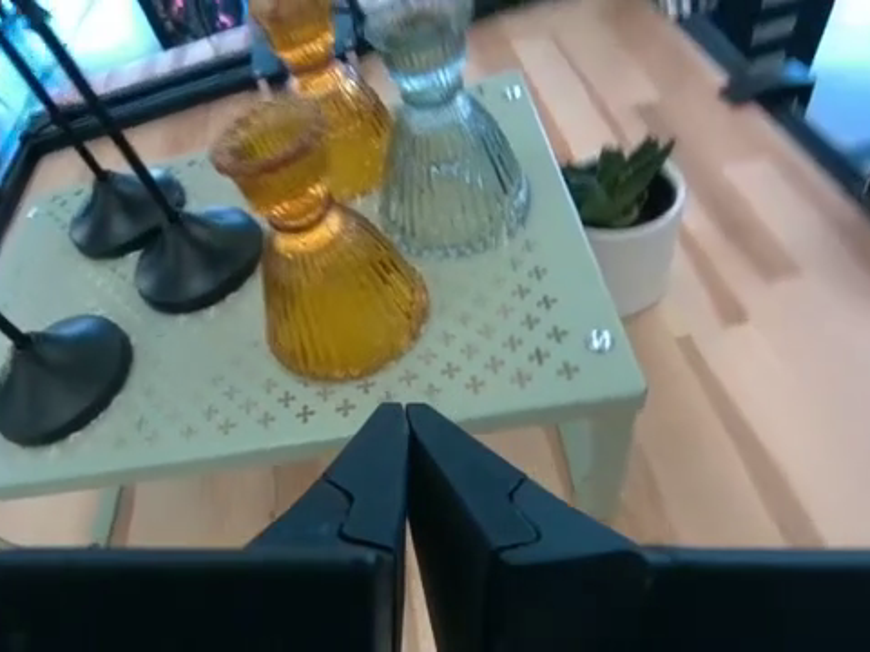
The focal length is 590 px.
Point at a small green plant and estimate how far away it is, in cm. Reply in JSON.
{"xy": [609, 182], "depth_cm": 34.0}
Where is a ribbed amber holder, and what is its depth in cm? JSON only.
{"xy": [347, 301], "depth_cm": 23.1}
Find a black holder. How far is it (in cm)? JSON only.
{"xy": [62, 377], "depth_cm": 26.0}
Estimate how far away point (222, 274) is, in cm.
28.6
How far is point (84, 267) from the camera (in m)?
0.337
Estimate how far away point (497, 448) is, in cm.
35.1
